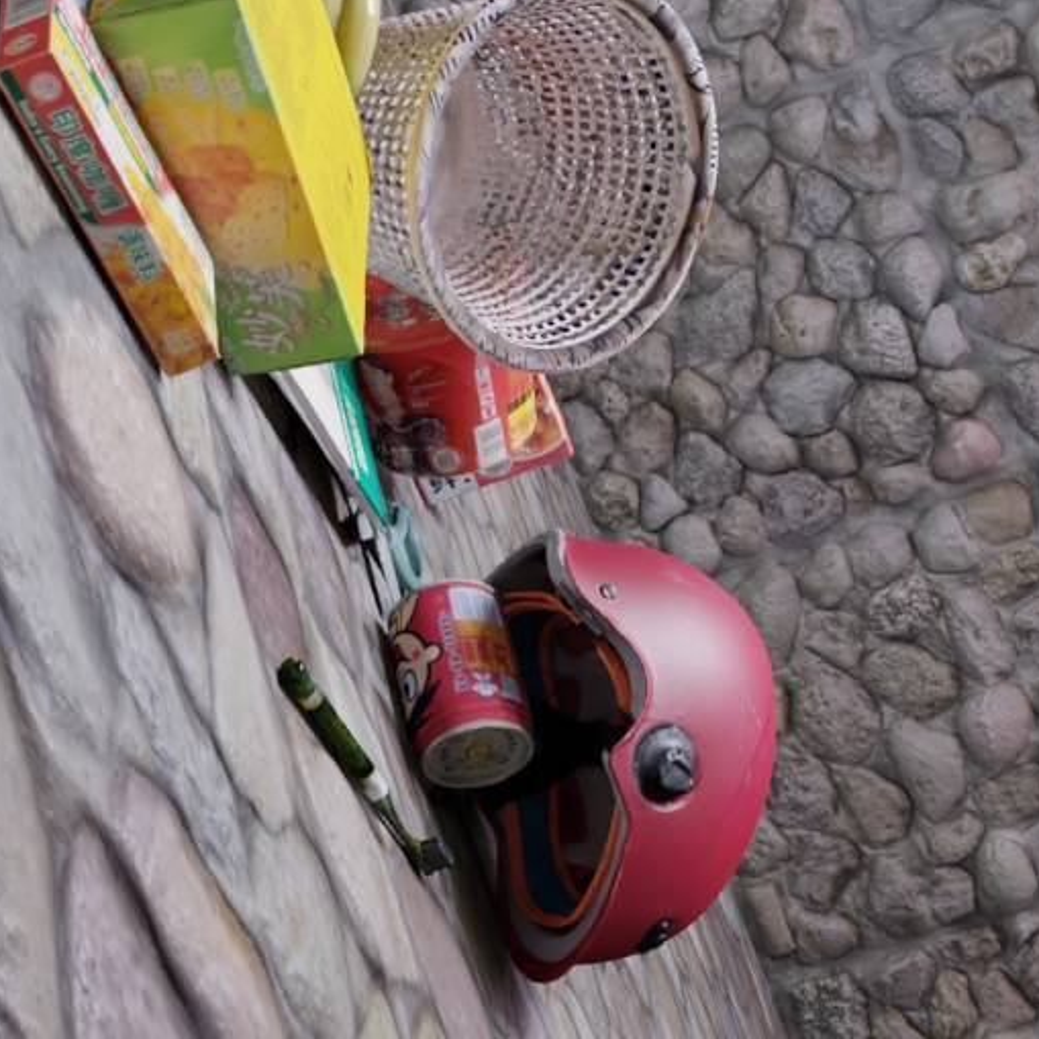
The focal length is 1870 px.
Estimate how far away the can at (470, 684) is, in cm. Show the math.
Opposite edges: (429, 585), (486, 788)
True size ≈ 11.3 cm
Size in the image = sqrt((486 - 429)^2 + (788 - 585)^2) = 211 px
Depth = focal length * true size / size in the image = 1870 * 11.3 / 211 = 100.1 cm
